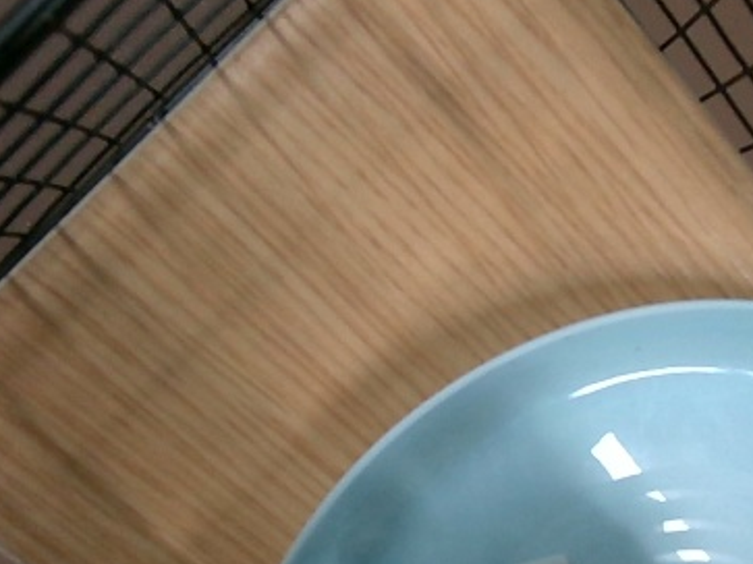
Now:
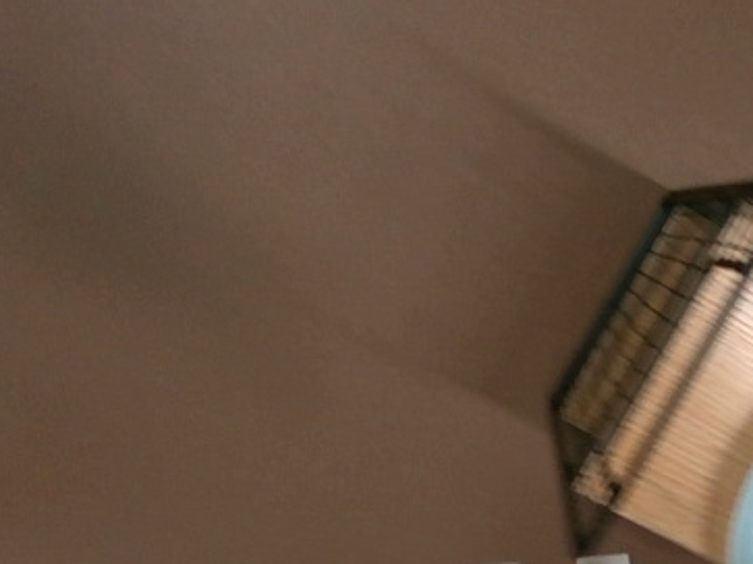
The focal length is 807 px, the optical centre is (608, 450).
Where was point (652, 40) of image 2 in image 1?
out of view
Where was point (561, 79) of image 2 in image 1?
out of view
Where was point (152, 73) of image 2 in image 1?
out of view
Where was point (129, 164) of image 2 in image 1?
out of view
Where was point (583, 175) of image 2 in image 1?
out of view
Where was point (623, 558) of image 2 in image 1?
moved
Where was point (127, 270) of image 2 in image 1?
out of view
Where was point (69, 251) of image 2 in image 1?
out of view
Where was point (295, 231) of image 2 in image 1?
out of view
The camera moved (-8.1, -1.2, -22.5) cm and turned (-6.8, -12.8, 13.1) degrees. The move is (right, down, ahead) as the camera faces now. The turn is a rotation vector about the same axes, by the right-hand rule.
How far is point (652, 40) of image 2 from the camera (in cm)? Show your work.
In image 1: out of view, so can't triangulate
Depth ≈ 47.5 cm
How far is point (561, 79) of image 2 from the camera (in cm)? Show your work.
In image 1: out of view, so can't triangulate
Depth ≈ 47.7 cm
